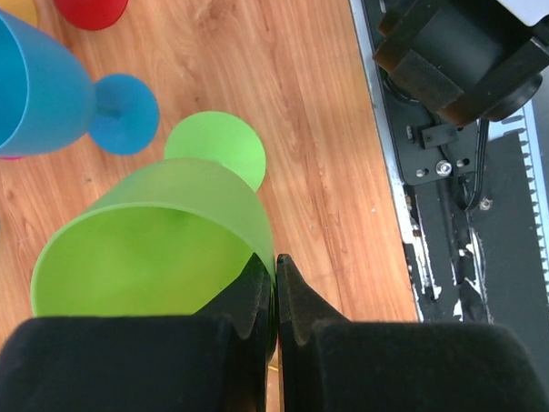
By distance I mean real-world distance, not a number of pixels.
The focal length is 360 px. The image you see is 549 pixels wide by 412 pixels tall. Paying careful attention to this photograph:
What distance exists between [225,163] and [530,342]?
0.328 m

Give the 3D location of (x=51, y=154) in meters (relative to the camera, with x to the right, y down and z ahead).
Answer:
(-0.221, -0.051, 0.350)

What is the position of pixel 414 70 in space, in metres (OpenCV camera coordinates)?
(0.075, -0.073, 0.192)

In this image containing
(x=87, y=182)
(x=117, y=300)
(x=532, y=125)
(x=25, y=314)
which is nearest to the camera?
(x=117, y=300)

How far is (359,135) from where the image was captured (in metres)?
0.319

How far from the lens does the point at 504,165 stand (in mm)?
308

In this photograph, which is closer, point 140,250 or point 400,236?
point 140,250

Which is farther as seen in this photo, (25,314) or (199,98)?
(25,314)

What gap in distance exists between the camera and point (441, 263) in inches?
12.94

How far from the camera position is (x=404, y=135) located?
0.309 metres

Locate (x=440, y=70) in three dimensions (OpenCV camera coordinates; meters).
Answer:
(0.086, -0.070, 0.184)

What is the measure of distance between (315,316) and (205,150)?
0.633 ft

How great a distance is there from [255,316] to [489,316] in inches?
13.10

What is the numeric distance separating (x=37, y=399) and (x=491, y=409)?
0.037m

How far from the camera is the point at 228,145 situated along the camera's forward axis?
0.254 meters

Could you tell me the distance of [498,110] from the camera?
192mm

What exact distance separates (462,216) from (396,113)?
111mm

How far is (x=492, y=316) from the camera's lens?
329 mm

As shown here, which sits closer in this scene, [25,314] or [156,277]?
[156,277]

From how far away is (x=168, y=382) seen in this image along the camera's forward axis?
1.17 inches

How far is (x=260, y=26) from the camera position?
313mm

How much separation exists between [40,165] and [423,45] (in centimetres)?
35.7

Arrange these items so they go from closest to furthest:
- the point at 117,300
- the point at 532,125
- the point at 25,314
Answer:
the point at 117,300 → the point at 532,125 → the point at 25,314
